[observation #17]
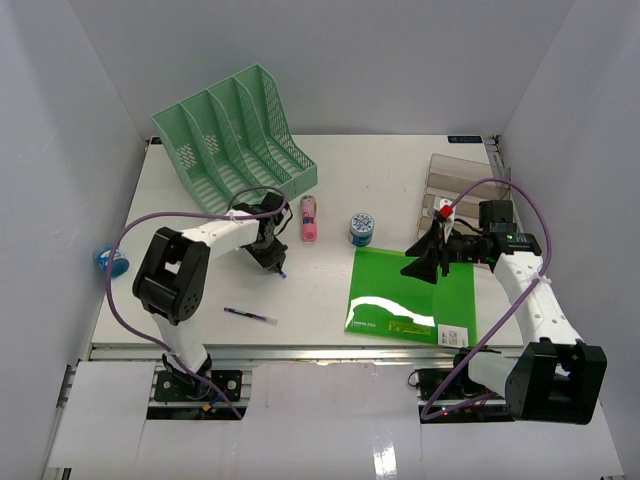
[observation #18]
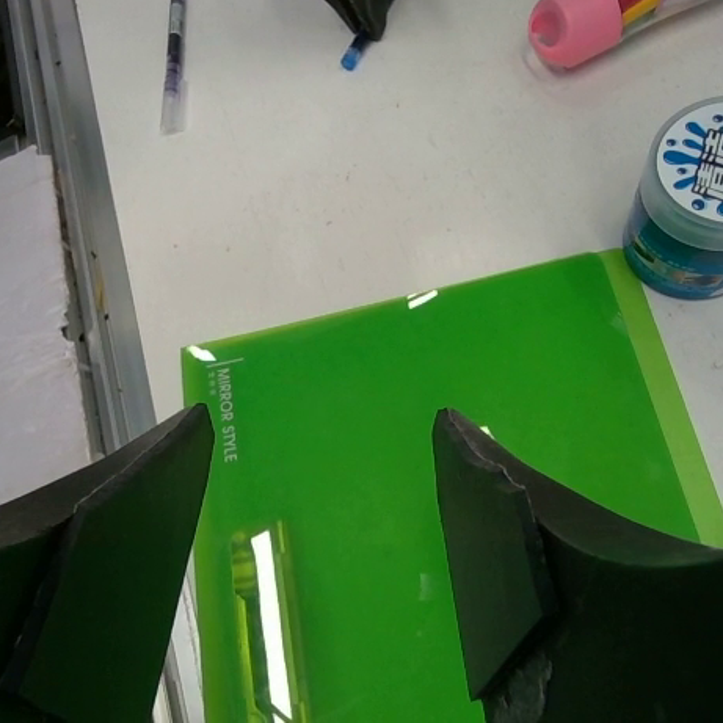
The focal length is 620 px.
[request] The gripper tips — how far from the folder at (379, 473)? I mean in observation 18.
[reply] Around 16.7cm
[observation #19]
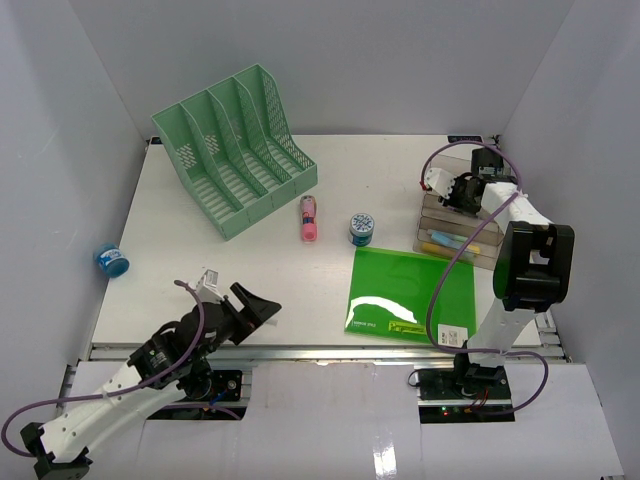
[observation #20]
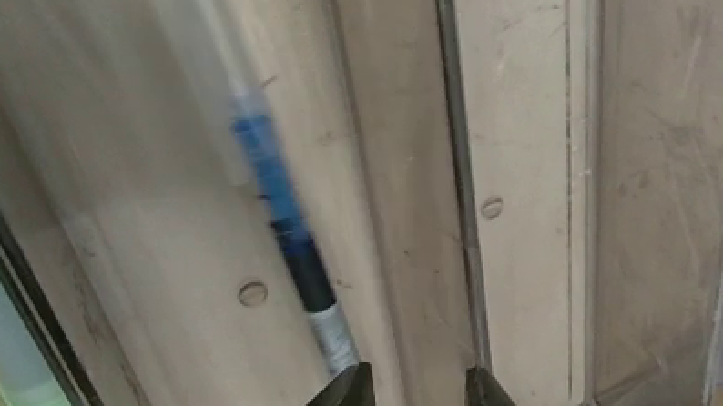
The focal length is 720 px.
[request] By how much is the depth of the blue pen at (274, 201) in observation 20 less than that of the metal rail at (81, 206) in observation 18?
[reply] 25.0cm
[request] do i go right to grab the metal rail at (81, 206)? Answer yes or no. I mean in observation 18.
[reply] No
